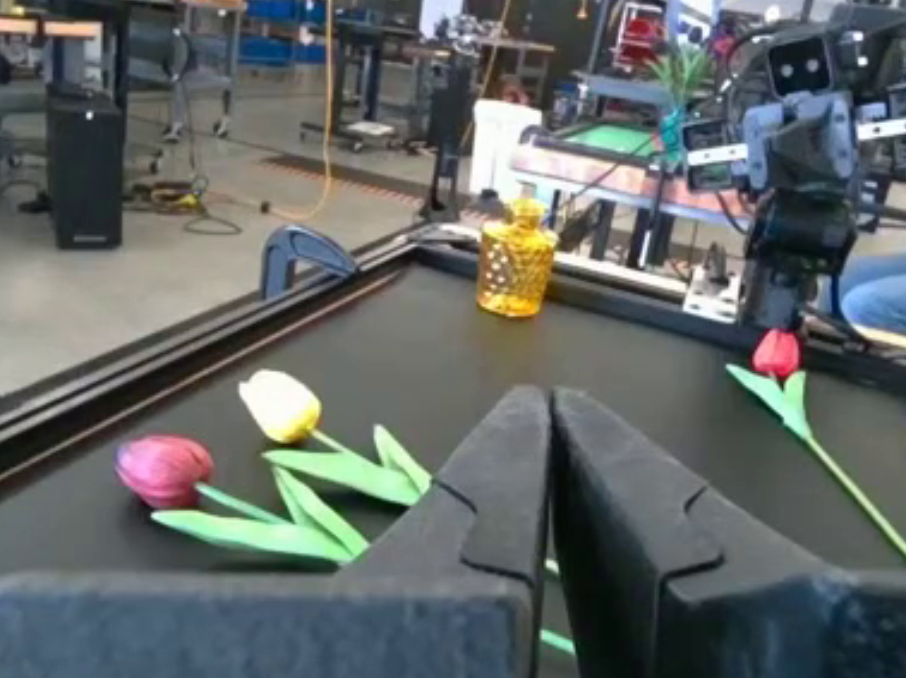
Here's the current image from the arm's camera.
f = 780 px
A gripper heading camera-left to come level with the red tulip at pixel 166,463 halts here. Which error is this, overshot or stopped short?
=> Stopped short.
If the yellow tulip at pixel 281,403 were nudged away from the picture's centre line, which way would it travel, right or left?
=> Left.
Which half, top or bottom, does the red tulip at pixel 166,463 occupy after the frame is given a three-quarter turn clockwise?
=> Bottom.
